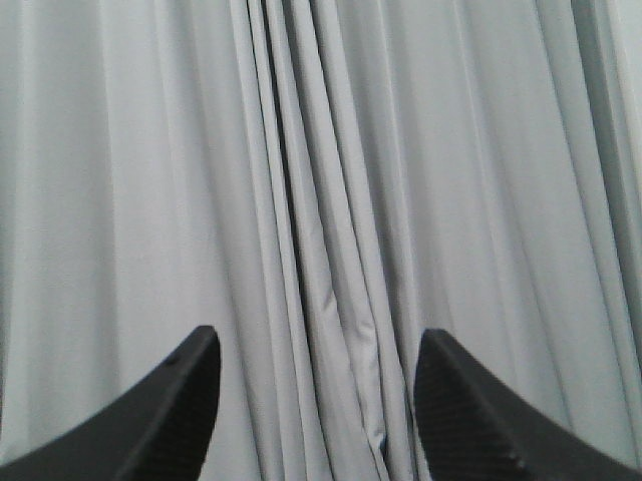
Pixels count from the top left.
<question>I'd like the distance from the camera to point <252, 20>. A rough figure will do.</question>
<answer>Approximately 0.79 meters.</answer>
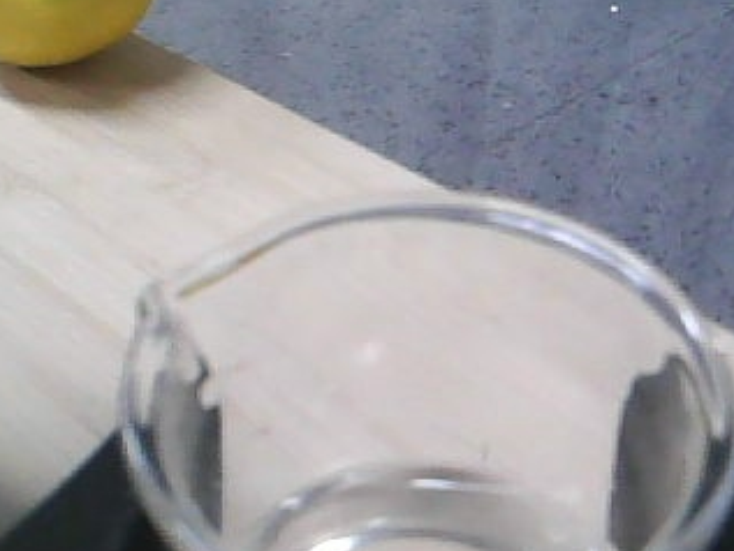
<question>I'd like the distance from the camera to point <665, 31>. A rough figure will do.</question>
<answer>Approximately 0.44 meters.</answer>
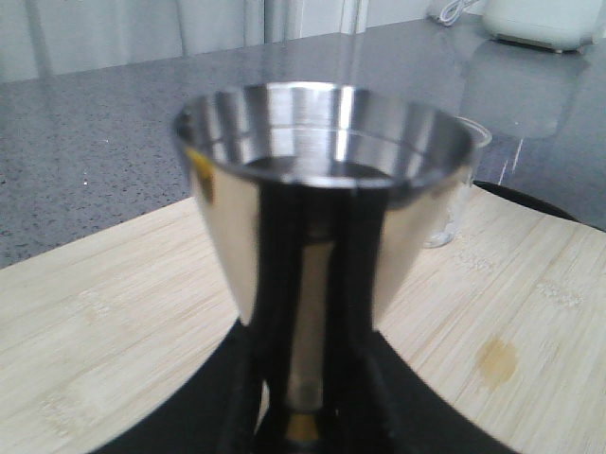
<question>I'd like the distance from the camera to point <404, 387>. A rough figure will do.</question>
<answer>Approximately 0.08 meters.</answer>
